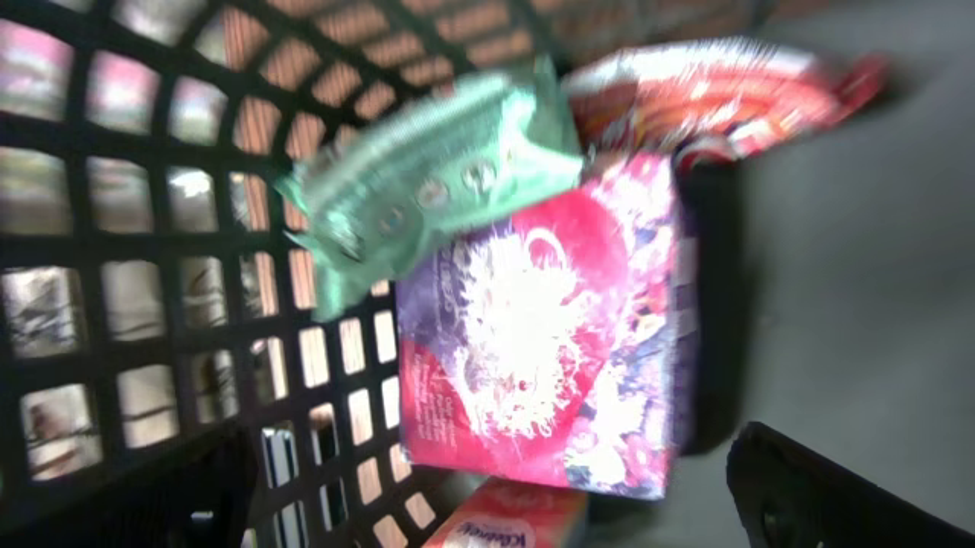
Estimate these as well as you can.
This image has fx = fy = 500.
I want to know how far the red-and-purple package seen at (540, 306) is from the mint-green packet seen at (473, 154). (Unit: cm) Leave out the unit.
6.3
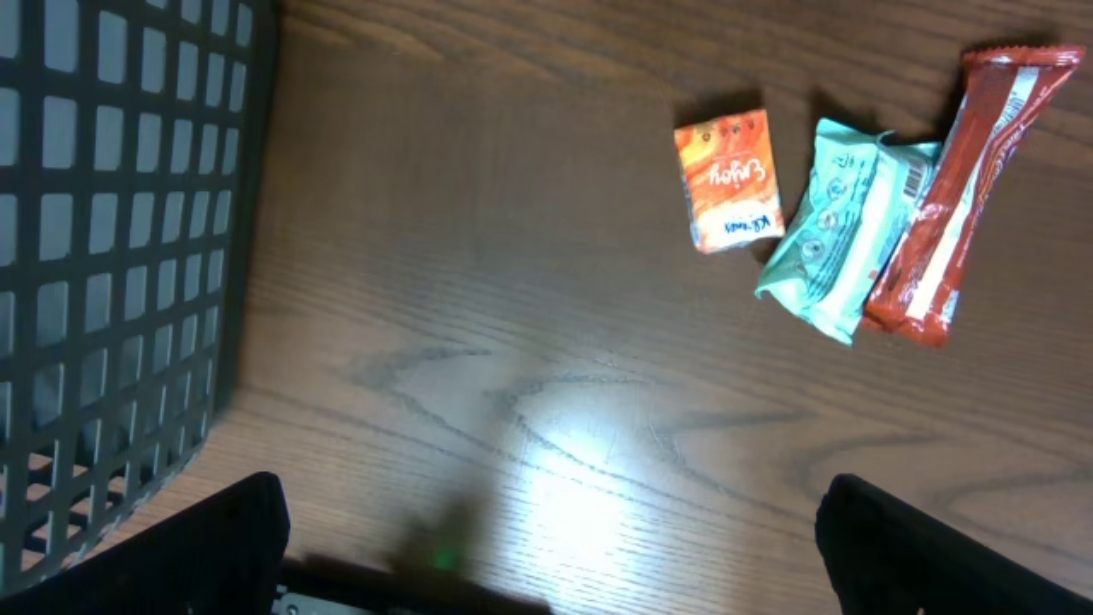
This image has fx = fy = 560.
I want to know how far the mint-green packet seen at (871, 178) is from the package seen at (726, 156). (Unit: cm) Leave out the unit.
7.9
